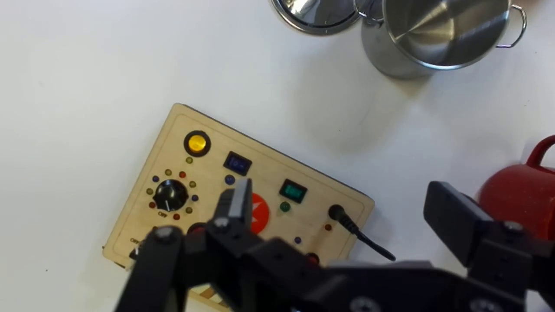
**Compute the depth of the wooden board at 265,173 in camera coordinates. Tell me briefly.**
Close to 27.3 centimetres.

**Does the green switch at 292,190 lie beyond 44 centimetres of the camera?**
no

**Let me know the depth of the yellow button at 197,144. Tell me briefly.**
Somewhere near 26.9 centimetres.

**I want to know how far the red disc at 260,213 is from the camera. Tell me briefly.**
About 27.4 centimetres.

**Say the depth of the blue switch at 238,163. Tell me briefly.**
Estimated at 27.1 centimetres.

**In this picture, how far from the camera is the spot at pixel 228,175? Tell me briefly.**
Looks like 27.2 centimetres.

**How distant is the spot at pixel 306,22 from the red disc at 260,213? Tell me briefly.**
Straight line: 17.6 centimetres.

